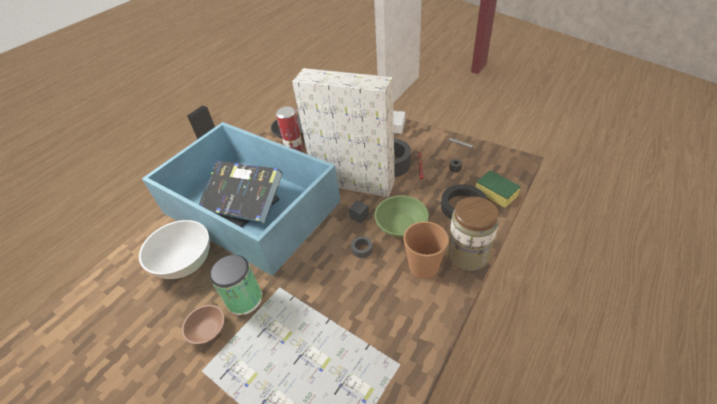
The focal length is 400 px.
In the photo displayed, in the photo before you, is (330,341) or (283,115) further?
(283,115)

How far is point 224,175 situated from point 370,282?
464 millimetres

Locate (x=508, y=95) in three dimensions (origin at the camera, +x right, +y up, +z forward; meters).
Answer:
(1.023, 0.723, 2.719)

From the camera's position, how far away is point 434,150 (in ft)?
3.693

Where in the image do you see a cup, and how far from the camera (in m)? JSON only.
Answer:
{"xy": [425, 244], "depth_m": 0.851}

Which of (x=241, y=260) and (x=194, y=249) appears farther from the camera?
(x=194, y=249)

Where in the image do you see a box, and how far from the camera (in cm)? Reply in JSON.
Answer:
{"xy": [350, 126], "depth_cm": 88.8}

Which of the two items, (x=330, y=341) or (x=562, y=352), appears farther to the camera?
(x=562, y=352)

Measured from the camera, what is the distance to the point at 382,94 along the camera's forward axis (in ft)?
2.633

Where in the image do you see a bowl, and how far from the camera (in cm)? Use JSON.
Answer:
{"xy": [399, 214], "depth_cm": 96.0}

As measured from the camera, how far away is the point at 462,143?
44.37 inches

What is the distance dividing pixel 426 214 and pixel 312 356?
1.287ft

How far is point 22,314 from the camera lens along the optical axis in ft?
5.858

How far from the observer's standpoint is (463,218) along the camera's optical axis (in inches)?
29.78

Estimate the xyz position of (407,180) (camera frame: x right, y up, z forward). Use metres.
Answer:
(0.129, 0.056, 1.047)

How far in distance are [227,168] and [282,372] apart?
1.721ft

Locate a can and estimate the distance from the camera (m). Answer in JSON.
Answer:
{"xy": [236, 284], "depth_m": 0.734}

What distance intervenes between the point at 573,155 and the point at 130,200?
251.3 cm

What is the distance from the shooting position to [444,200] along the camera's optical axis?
953 mm

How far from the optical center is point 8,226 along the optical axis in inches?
86.28

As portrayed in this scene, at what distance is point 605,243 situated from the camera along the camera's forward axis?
1.816m
